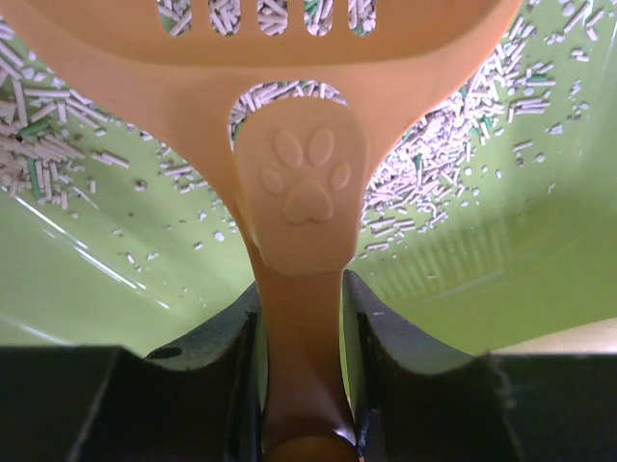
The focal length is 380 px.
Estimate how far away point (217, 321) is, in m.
0.10
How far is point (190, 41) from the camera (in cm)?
7.7
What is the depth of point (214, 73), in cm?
7.8
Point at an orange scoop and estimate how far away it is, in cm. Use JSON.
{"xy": [294, 180], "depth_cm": 8.5}
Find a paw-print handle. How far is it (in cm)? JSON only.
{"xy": [301, 146], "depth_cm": 8.2}
